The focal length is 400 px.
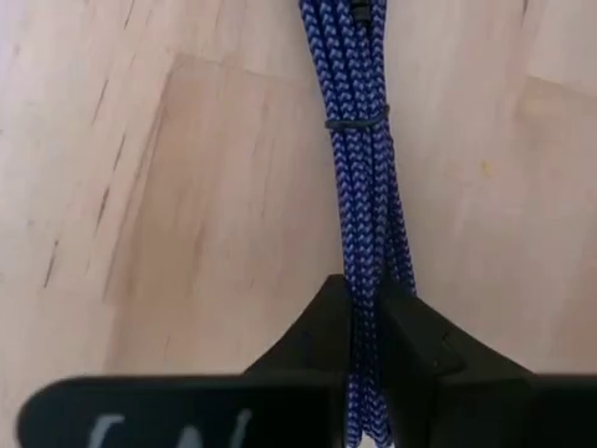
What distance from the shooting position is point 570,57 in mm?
96

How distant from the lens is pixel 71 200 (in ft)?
0.357

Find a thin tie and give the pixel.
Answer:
(357,123)

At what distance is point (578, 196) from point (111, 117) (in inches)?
4.82

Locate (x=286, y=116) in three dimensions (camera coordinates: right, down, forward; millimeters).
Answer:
(-3, -27, 102)

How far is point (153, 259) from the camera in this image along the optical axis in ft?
0.358

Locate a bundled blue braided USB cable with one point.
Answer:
[360, 187]

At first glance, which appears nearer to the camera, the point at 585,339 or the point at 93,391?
the point at 93,391

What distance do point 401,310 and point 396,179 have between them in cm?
3.3

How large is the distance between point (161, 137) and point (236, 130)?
0.064 ft

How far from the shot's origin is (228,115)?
0.104 metres

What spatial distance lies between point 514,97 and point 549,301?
5.5cm

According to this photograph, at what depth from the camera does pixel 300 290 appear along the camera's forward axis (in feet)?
0.350

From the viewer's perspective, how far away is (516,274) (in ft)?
0.338

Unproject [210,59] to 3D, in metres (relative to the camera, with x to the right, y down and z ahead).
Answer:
(-0.022, -0.041, 0.102)

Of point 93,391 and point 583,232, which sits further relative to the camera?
point 583,232

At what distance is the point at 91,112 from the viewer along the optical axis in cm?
10.6

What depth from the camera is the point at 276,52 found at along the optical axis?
0.100 m
